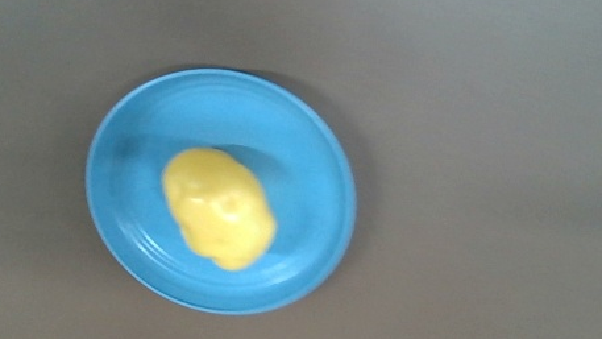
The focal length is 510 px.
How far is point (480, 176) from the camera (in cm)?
36.0
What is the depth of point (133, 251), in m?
0.417
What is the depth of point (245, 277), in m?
0.414
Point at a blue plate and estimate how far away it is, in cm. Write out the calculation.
Position in the image: (233, 112)
Edges: (98, 129), (343, 252)
Span in the image = √((343 - 98)² + (252 - 129)²) = 274 px
Physical span ≈ 20.0 cm
Depth = focal length · physical span / span in the image = 510 · 20.0 / 274 = 37.2 cm
